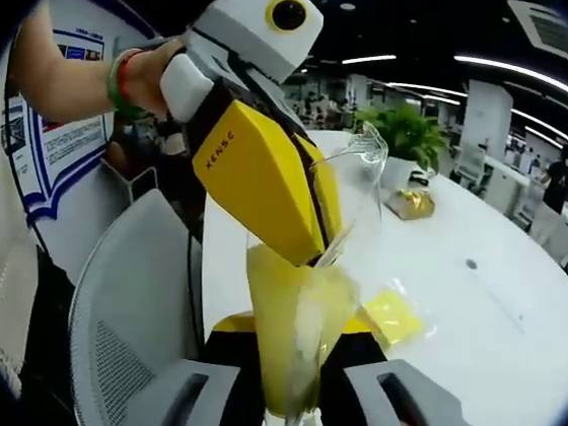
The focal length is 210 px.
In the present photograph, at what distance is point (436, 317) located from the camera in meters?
0.27

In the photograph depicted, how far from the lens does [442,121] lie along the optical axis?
3720 mm

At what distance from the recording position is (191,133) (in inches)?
2.54

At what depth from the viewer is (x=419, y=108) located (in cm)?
411.3

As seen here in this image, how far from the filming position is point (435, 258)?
1.343ft

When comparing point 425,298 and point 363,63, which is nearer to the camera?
point 425,298

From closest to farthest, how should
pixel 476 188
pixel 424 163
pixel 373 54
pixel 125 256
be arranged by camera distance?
1. pixel 125 256
2. pixel 424 163
3. pixel 476 188
4. pixel 373 54

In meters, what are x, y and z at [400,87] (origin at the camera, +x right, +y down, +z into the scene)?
(2.893, -3.209, 4.168)

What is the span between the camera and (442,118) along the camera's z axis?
369.7 centimetres

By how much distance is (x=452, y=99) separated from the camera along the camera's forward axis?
3375 millimetres

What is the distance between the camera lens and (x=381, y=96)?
4540 mm

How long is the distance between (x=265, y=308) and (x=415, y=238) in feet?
1.75

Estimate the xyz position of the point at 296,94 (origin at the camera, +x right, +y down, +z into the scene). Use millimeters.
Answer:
(301, -3064, 4953)

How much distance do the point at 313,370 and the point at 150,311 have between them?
0.28 m

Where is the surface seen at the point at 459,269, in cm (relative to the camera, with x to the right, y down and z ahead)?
(41.6, 13.2, 36.8)

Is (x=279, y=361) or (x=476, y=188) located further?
(x=476, y=188)

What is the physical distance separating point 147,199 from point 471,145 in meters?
3.76

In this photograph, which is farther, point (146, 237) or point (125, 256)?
point (146, 237)

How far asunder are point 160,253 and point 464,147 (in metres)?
3.82

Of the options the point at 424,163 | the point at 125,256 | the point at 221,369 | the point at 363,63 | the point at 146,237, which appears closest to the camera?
the point at 221,369

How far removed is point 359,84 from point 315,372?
601.5 centimetres

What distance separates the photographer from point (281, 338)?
6.4 cm

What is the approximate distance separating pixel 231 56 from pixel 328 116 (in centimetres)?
530.2
